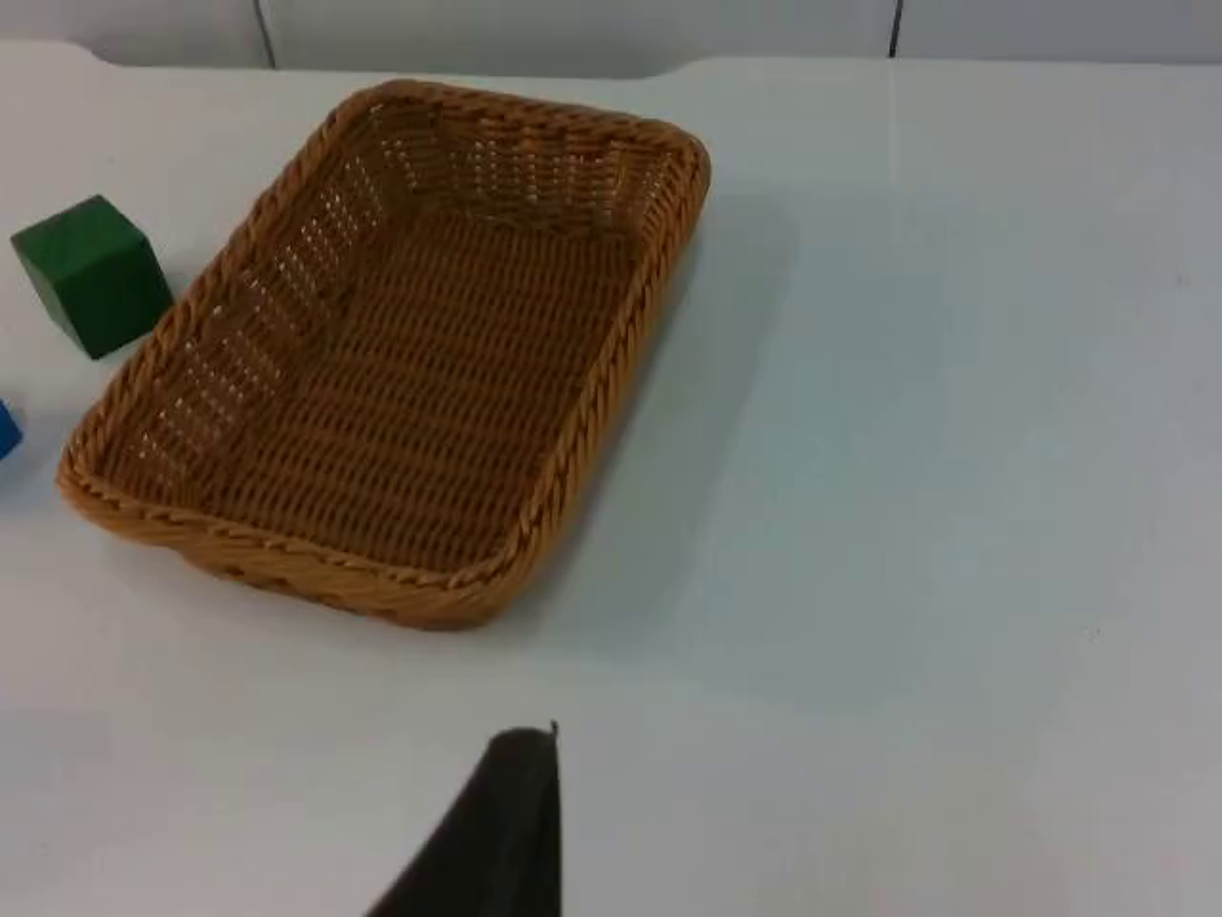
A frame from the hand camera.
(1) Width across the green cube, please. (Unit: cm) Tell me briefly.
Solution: The green cube is roughly 5.4cm across.
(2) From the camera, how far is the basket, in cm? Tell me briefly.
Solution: The basket appears at a camera distance of 52.6cm.
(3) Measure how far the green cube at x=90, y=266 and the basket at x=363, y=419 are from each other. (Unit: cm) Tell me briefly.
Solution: distance from the green cube at x=90, y=266 to the basket at x=363, y=419 is roughly 14.7cm
